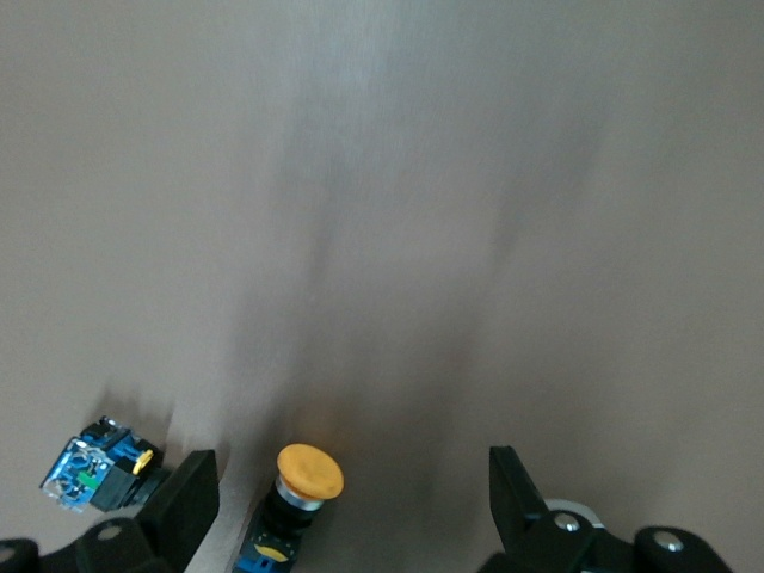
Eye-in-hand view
Q: where's the yellow button @ [312, 474] from the tool tip, lateral vertical and depth
Answer in centimetres.
A: left 2.6; down 4.5; forward 7.0
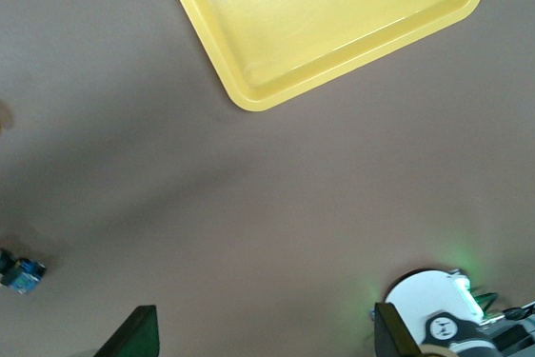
Q: where's the yellow tray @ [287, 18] from the tool tip, lateral vertical and depth
Answer in centimetres.
A: right 0.9; up 21.5; forward 30.0
